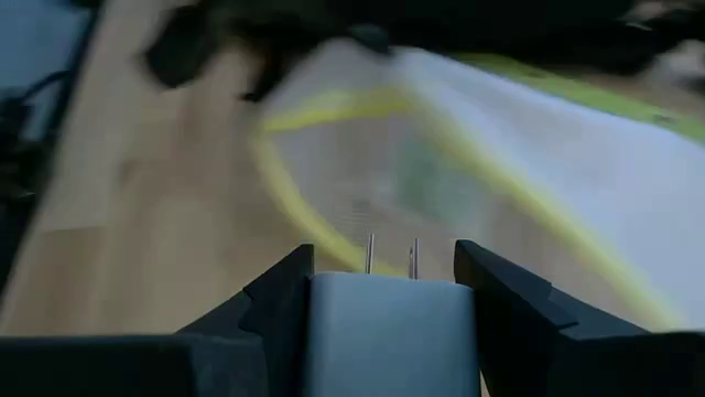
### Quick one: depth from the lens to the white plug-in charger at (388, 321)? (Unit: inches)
about 3 inches

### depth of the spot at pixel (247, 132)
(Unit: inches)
about 11 inches

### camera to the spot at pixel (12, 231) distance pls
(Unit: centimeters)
about 25 centimeters

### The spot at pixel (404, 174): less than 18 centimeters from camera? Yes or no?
no

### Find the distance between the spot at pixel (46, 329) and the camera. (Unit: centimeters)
about 21 centimeters

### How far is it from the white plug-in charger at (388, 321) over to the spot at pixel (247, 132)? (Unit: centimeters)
about 25 centimeters

